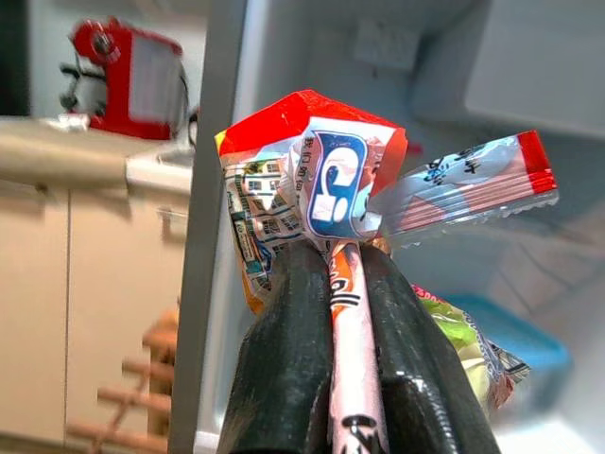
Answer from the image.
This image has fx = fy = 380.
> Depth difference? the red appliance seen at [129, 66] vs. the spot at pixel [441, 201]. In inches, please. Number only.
33.4
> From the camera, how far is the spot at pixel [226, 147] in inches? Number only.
4.6
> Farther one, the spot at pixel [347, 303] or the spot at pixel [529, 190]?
spot at pixel [529, 190]
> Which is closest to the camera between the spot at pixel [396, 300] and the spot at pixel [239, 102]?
spot at pixel [396, 300]
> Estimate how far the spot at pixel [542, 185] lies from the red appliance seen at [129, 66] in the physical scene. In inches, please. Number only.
41.4
